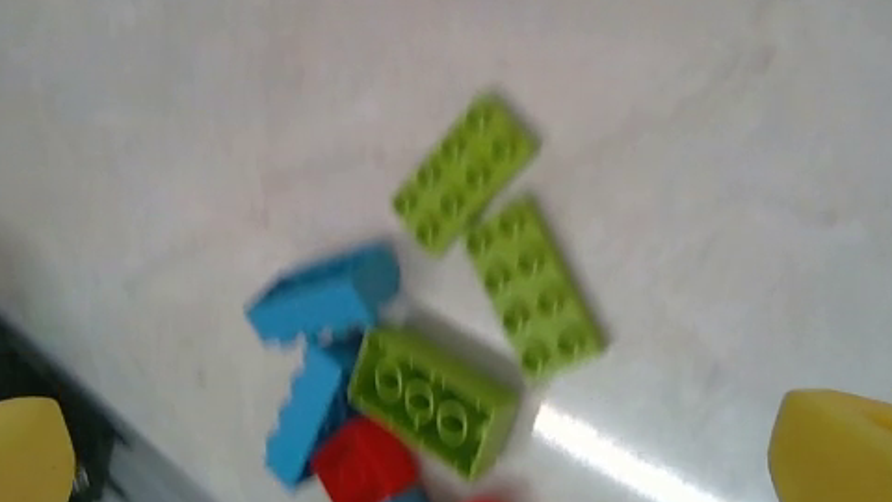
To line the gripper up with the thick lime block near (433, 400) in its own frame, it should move 0.009 m to the right and 0.136 m down.
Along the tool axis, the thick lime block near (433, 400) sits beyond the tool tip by 0.143 m.
